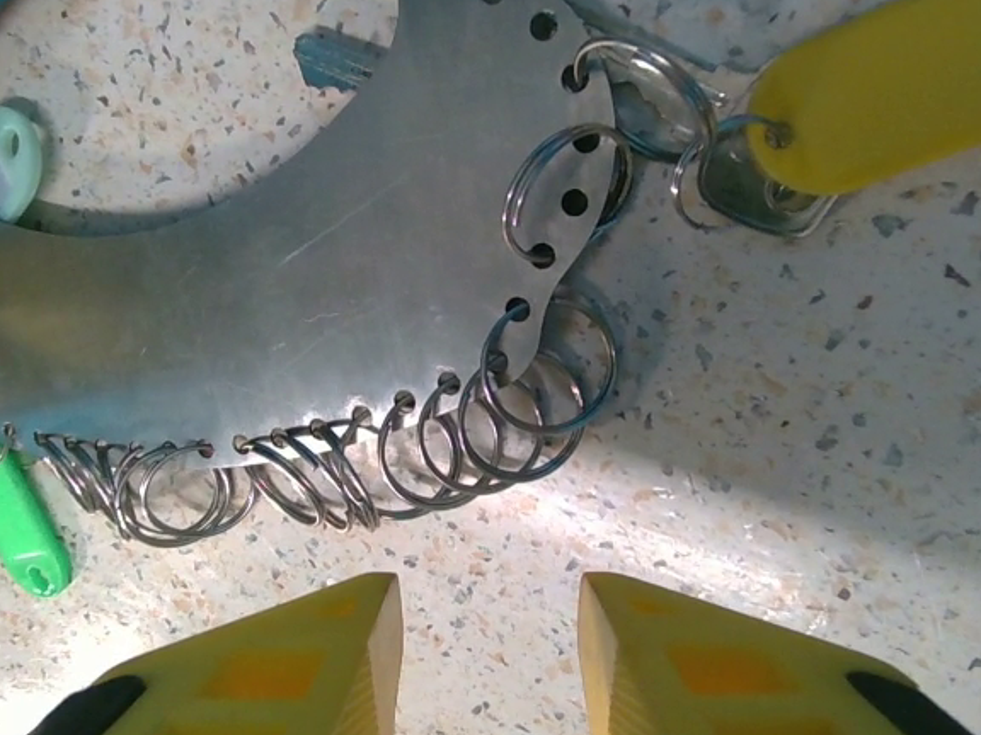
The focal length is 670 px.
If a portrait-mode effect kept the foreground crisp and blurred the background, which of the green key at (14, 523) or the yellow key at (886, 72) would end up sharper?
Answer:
The yellow key.
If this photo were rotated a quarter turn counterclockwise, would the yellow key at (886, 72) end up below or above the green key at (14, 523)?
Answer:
Above.
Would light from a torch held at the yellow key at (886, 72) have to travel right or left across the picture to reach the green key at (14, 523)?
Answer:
Left.
